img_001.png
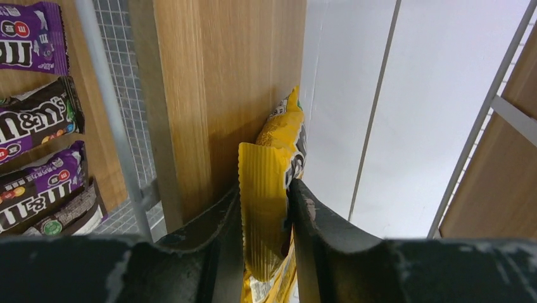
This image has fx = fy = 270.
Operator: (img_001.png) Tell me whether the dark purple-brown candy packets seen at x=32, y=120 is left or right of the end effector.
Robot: left
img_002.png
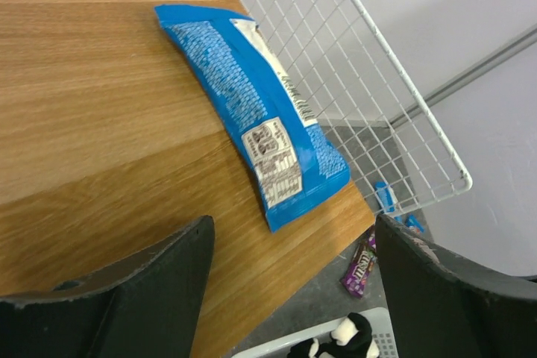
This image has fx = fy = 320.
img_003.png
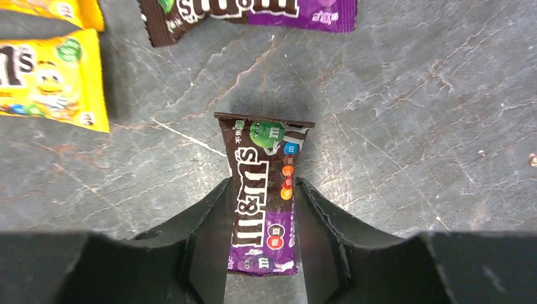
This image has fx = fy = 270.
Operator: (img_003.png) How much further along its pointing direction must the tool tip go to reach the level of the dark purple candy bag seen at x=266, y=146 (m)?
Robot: 0.029 meters
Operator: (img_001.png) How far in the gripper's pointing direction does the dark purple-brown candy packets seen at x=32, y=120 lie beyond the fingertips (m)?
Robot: 0.088 meters
